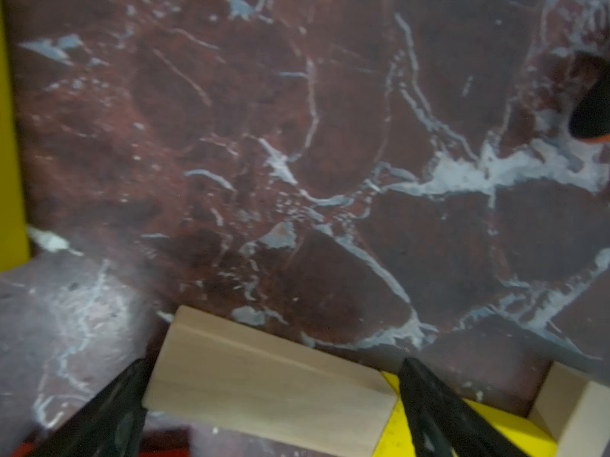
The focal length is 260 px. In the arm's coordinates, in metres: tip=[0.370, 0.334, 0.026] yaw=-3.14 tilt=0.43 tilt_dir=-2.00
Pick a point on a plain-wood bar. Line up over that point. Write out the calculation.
Plain-wood bar: at (267, 392)
Spot straight below the gripper: (276, 370)
Gap right in the image: about -0.004 m
Gap up in the image: about -0.004 m
Image right, in the arm's axes = (cos(yaw), sin(yaw)) = (cos(-3.14), sin(-3.14)) = (-1.000, -0.002)
Image up, in the arm's axes = (-sin(yaw), cos(yaw)) = (0.002, -1.000)
Move = gap right * image right + gap up * image up = -0.004 * (-1.000, -0.002) + (-0.004) * (0.002, -1.000) = (0.004, 0.004) m
Target = tip + move = (0.370, 0.334) + (0.004, 0.004) = (0.374, 0.338) m
Length of the move = sqrt(0.004^2 + 0.004^2) = 0.006 m
Lined up already (within 0.02 m)? 0.006 < 0.02, so yes
